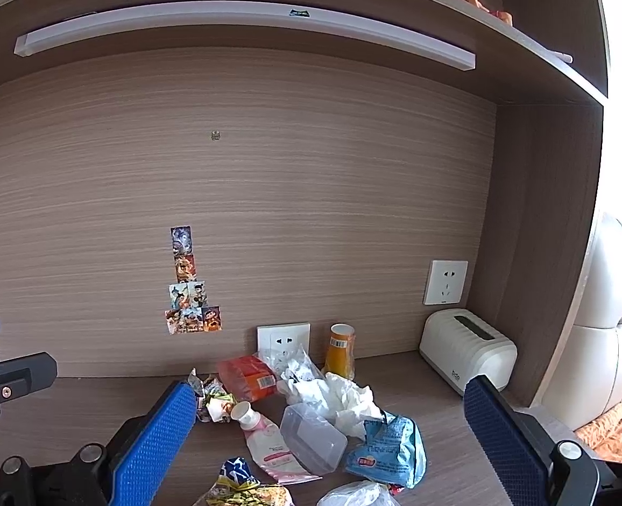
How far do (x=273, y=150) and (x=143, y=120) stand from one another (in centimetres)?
18.6

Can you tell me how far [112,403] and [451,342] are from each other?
55.6 cm

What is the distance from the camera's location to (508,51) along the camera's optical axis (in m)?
0.269

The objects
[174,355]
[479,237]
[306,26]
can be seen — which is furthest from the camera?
[479,237]

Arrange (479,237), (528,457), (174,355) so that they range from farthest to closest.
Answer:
(479,237)
(174,355)
(528,457)

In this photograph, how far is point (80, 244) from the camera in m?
0.394

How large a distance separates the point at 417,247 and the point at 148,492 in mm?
535

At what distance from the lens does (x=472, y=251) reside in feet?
1.892

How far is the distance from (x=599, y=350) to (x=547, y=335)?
34.5cm

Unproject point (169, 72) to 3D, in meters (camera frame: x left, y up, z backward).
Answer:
(0.190, 0.246, -0.367)

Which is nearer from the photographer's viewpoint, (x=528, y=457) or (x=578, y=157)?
(x=528, y=457)

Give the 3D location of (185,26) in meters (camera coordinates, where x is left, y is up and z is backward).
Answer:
(0.138, 0.252, -0.279)

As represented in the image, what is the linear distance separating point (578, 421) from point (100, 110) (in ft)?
3.783

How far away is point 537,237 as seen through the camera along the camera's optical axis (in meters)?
0.441

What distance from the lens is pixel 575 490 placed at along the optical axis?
1.54 inches

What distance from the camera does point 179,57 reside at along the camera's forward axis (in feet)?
1.191

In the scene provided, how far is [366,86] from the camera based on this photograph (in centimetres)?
44.3

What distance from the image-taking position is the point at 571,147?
1.194ft

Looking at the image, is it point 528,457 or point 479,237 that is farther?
point 479,237

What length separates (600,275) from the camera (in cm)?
51.5

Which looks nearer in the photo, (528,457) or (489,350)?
(528,457)

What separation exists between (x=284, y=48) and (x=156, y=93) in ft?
0.591

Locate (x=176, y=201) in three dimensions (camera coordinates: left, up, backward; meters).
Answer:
(0.182, 0.073, -0.421)
